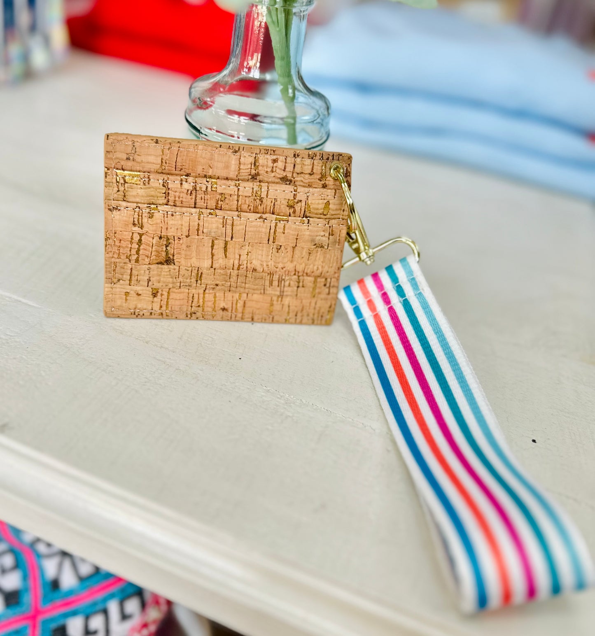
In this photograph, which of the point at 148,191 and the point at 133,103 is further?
the point at 133,103

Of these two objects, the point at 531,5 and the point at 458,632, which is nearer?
the point at 458,632

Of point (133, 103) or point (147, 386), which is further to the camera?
point (133, 103)

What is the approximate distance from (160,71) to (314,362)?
57cm

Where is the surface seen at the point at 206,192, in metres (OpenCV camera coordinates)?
(-0.05, -0.07, 0.37)

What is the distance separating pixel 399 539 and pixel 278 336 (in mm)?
161

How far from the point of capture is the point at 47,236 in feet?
1.52

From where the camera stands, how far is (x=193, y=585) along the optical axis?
0.97 ft

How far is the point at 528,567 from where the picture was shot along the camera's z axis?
0.26 m

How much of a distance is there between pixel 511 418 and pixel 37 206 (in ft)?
1.23

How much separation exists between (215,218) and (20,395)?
0.47 ft

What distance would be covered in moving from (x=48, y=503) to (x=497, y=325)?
0.31 metres

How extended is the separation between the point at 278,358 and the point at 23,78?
0.54 m

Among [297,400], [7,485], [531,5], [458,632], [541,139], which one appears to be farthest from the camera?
[531,5]

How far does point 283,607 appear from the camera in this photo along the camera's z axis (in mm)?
273

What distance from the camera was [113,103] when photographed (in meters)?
0.71

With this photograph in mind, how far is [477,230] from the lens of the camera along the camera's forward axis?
60 centimetres

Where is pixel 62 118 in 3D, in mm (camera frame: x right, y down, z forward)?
(-239, -203, 660)

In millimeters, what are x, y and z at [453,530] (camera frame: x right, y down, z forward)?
(65, 89, 271)

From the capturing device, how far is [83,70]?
781mm

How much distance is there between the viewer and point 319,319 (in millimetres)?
425

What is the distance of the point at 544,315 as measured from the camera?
0.49 m

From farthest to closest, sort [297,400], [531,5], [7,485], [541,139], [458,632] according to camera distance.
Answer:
[531,5] → [541,139] → [297,400] → [7,485] → [458,632]
